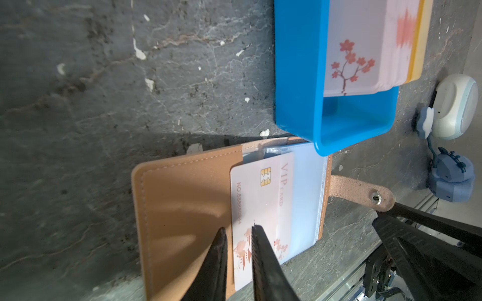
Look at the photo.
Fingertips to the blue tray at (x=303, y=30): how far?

Around 4.3 in to the blue tray.

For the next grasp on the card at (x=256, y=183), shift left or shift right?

The card at (x=256, y=183)? right.

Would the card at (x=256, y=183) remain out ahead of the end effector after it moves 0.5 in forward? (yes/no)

yes

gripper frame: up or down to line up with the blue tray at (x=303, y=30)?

Move up.

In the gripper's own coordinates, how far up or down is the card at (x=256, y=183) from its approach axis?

Target offset 0.7 in up.

